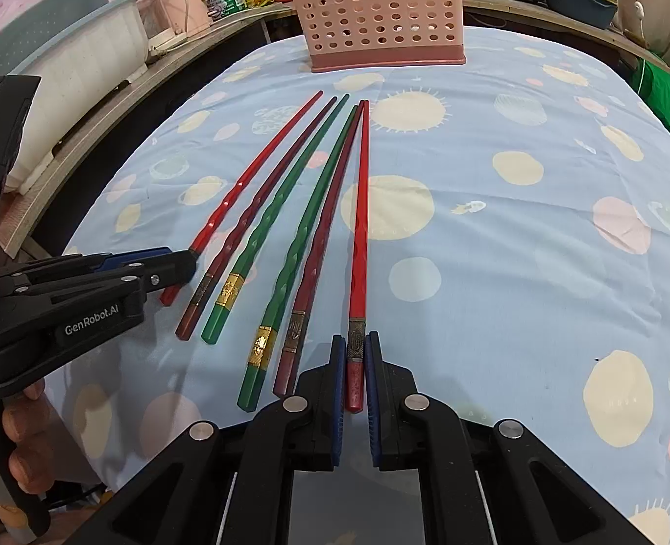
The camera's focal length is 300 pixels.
Q: Please report how much more distance separates the camera from pixel (154, 293) than from pixel (426, 388). Tell me briefly.
A: 2.5in, approximately.
Q: Please report how much more distance separates the camera from pixel (300, 122) than from pixel (419, 396). Tell me briefly.
A: 6.6in, approximately.
Q: Please report how much more distance separates the camera from pixel (222, 421) than from pixel (305, 525). Tell me briefly.
A: 1.3in, approximately.
Q: Taking depth into account, what's the distance between pixel (154, 293) and pixel (222, 421)? Tell me briefly.
A: It comes to 4.0in.
Q: What's the length of the vector from pixel (300, 122) to pixel (305, 525)? Tell me briefly.
A: Somewhere around 10.9in.
Q: Estimate the distance between the camera and pixel (252, 378). Tell me briefly.
A: 5.0in.
Q: What is the Euclidean distance between pixel (426, 388) and pixel (419, 396)? Tell me briefly.
A: 1.7in
